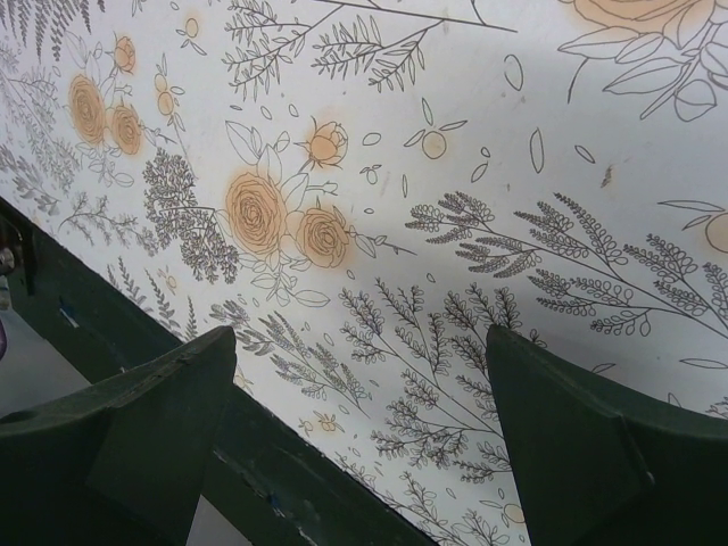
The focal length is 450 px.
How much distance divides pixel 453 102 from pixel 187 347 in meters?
0.11

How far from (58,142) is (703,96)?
350 millimetres

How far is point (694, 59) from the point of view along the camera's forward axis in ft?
0.36

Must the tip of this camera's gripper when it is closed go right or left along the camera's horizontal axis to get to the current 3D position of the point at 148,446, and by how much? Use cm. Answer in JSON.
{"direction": "left", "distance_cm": 4.2}

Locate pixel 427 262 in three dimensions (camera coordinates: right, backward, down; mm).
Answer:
(24, -169, -6)

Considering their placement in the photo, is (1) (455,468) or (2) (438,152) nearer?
(2) (438,152)

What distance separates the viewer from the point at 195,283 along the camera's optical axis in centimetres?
25.7

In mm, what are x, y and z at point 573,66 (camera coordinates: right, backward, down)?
(59, -125, -60)

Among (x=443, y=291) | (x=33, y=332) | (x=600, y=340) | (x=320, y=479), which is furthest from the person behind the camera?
(x=33, y=332)

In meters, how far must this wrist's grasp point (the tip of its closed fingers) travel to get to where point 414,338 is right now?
0.04

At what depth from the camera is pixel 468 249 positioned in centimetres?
15.9

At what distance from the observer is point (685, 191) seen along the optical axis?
0.12 m

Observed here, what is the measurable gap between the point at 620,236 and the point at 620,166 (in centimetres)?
2.0

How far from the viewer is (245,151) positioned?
205mm

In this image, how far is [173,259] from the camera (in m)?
0.26

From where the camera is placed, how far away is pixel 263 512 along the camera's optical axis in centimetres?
28.7

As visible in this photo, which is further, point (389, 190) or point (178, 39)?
point (178, 39)

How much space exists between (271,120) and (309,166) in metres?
0.03

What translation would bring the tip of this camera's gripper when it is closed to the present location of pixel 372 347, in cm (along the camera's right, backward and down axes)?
(0.5, -4.7, 1.1)

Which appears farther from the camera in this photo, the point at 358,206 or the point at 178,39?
the point at 178,39

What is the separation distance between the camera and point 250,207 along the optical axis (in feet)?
0.70

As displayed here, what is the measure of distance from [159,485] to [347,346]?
11.7 centimetres

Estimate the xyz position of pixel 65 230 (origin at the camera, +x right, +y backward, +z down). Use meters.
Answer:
(-0.223, -0.330, -0.036)

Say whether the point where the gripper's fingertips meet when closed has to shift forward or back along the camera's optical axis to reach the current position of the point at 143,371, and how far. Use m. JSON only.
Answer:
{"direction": "back", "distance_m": 0.049}

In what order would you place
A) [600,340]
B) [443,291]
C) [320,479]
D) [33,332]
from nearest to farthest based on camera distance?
1. [600,340]
2. [443,291]
3. [320,479]
4. [33,332]

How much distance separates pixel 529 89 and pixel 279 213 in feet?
0.38

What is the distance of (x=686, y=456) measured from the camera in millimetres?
56
